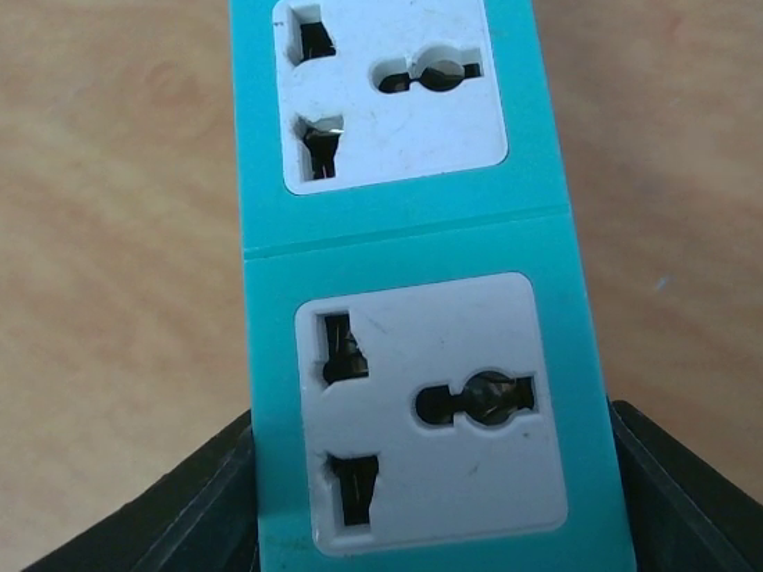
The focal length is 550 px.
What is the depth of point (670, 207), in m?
0.107
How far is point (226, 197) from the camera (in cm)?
11.4
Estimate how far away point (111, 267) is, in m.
0.113
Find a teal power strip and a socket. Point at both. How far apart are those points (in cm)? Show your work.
Teal power strip: at (414, 258), depth: about 7.6 cm
Socket: at (433, 447), depth: about 7.1 cm
Gap in the image plane: about 2.5 cm
Depth gap = 7.6 - 7.1 = 0.5 cm
Straight-line distance = sqrt(gap in the image plane^2 + depth gap^2) = sqrt(2.5^2 + 0.5^2) = 2.5 cm
